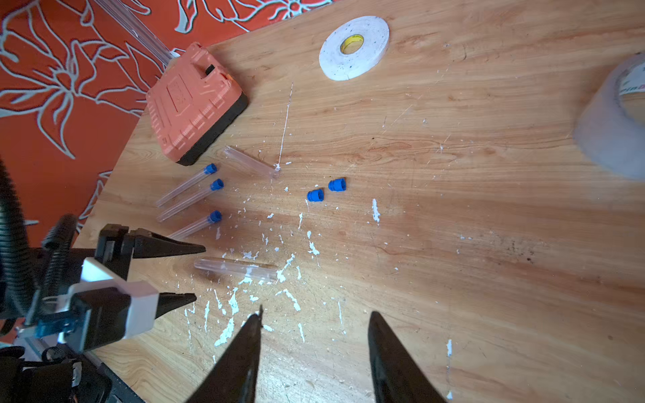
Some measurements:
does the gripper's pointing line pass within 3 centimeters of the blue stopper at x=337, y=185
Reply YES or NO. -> NO
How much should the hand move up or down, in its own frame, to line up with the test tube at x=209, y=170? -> 2.3 inches down
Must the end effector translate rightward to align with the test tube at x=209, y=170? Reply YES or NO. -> NO
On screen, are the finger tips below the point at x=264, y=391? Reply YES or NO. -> NO
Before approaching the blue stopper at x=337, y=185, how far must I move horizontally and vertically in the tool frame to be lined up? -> 1.0 inches to the right; 1.3 inches down
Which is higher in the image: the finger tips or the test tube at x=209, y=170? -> the test tube at x=209, y=170
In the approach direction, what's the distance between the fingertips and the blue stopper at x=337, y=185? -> ~8.2 inches
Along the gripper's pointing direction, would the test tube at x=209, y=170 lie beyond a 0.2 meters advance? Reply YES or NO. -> YES
